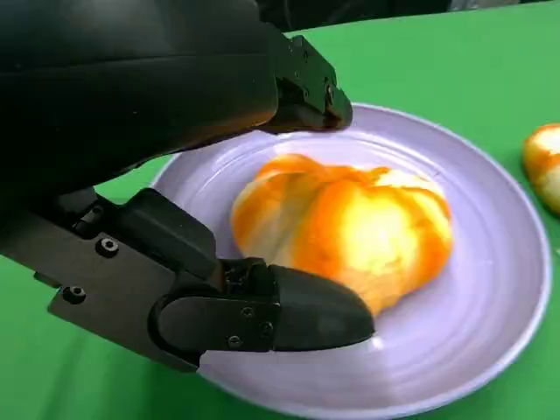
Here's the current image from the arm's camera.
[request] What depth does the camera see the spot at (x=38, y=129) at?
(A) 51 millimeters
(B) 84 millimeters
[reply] A
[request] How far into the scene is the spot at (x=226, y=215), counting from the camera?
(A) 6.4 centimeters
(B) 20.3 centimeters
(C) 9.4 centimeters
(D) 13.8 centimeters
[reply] B
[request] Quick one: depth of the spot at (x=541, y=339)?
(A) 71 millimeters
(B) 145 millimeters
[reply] B
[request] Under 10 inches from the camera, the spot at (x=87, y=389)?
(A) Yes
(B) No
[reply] A
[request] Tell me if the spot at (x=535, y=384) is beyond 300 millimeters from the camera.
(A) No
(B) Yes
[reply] A
